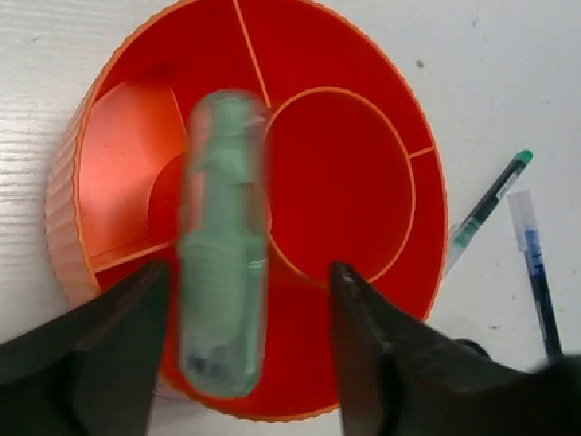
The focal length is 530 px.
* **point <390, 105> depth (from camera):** 219 millimetres
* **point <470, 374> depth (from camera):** 71 millimetres
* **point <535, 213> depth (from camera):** 415 millimetres
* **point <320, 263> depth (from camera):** 198 millimetres
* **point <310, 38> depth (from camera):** 209 millimetres
